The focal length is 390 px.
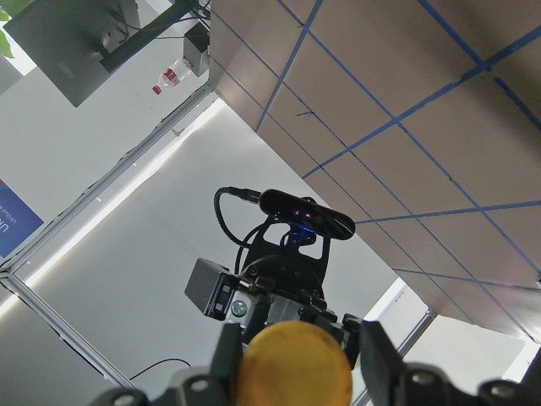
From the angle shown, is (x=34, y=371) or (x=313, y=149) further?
(x=34, y=371)

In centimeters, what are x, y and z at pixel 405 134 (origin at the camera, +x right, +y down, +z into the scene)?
(25.5, -13.1, 75.4)

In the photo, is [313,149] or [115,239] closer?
[313,149]

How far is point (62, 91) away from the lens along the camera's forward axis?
1.114m

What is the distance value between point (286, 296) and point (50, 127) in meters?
2.521

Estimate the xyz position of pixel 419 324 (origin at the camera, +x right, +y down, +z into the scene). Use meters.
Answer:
(0.548, 0.451, 1.461)

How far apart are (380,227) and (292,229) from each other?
94.7 centimetres

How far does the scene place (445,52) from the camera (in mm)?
535

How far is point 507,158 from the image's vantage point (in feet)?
1.978

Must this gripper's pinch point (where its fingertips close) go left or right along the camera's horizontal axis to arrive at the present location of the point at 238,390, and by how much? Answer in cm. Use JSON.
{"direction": "left", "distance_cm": 2.3}

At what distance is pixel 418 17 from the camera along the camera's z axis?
1.726 ft

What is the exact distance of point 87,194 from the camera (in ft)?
4.367

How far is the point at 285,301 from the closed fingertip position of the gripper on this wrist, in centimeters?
9.6

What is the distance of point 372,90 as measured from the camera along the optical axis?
72.3 cm

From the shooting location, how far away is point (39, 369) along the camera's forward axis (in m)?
2.238

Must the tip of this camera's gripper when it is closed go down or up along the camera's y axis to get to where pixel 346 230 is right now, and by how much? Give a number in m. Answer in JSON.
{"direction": "up", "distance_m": 0.034}

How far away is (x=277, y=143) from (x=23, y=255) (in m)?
0.925

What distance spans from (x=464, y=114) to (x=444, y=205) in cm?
29.4

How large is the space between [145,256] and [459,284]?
1799mm

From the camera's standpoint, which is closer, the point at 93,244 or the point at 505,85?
the point at 505,85

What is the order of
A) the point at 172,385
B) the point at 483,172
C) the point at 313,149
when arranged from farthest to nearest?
the point at 313,149 > the point at 483,172 > the point at 172,385

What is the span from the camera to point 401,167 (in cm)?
86.0

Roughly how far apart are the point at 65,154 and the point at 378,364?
257.8 centimetres

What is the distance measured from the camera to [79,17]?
3.133ft

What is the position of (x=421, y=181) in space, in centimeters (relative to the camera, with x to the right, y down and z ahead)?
(31.8, -4.6, 84.0)

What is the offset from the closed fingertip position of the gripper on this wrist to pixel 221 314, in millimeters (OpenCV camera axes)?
(-41, 7, 70)

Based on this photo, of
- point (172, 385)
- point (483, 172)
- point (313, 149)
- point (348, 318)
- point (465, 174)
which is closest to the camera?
point (172, 385)
